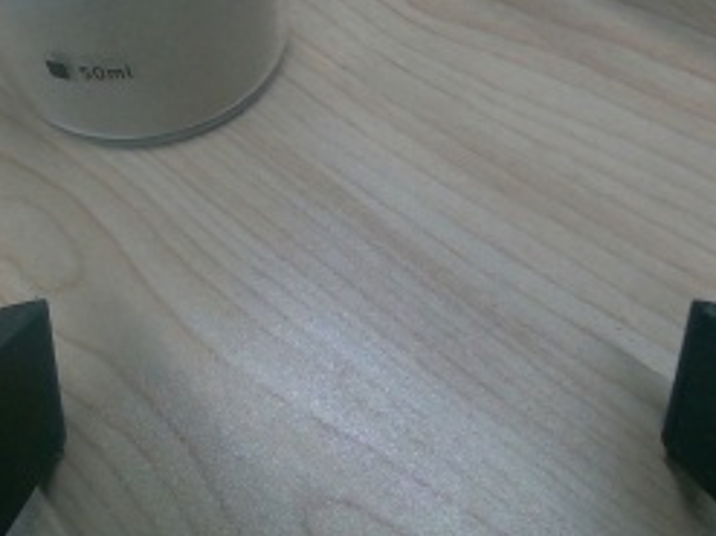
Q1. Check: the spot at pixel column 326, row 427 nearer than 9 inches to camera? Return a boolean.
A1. true

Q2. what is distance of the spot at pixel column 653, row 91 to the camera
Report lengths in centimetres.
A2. The camera is 12.8 centimetres from the spot at pixel column 653, row 91.

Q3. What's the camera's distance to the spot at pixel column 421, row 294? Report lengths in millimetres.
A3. About 104 millimetres from the camera.

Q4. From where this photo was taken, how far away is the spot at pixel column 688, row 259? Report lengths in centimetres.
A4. Approximately 11.0 centimetres.

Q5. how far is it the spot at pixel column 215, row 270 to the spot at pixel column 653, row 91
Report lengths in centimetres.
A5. The distance is about 9.1 centimetres.

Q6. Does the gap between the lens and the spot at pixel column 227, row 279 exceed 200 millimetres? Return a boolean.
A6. false

